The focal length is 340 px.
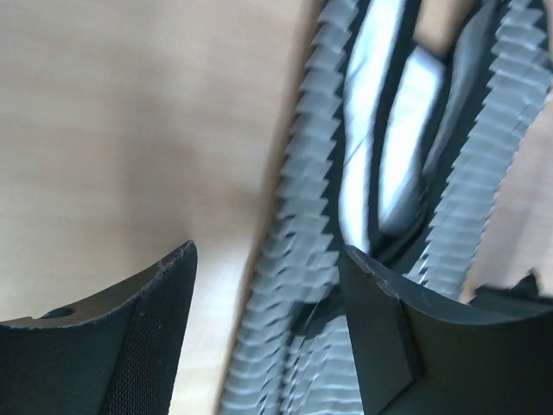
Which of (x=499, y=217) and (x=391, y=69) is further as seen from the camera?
(x=499, y=217)

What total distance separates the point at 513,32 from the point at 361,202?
0.423 ft

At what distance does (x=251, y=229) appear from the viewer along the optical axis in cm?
16.3

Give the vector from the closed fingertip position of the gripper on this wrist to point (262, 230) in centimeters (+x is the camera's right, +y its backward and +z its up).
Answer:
(-0.4, -1.6, 0.8)

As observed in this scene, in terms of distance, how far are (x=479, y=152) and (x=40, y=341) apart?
22.5 cm

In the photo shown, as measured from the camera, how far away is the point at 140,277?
10.3cm

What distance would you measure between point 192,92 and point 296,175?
0.058 metres

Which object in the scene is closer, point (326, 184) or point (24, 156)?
point (24, 156)

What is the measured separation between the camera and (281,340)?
177mm

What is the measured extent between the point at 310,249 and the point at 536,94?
17.1cm

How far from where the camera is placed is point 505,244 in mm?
268

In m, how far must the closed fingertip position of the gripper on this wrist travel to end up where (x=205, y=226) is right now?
0.031

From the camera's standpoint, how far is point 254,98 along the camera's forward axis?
148 mm

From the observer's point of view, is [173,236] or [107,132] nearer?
[107,132]

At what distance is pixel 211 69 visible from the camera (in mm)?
137

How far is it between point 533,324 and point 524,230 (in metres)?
0.290

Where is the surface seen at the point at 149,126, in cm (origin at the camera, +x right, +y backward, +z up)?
(-5.0, -13.2, 3.2)

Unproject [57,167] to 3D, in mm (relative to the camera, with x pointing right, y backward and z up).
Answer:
(-79, -121, 15)

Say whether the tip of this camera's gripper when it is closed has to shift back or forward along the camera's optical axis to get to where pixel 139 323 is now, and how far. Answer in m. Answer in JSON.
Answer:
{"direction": "back", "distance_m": 0.065}

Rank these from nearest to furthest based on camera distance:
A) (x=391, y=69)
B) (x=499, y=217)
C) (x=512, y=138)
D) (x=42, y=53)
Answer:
(x=42, y=53) → (x=391, y=69) → (x=512, y=138) → (x=499, y=217)

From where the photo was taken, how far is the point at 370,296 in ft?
0.340

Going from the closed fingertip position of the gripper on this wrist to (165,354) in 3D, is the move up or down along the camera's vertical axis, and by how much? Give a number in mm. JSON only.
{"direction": "down", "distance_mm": 27}

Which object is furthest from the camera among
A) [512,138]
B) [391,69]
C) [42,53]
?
[512,138]

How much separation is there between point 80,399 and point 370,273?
80 millimetres

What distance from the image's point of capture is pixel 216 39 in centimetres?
13.5

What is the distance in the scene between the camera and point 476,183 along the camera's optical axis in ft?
0.686

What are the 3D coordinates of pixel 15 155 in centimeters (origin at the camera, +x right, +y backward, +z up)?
(-9.0, -11.5, 1.9)
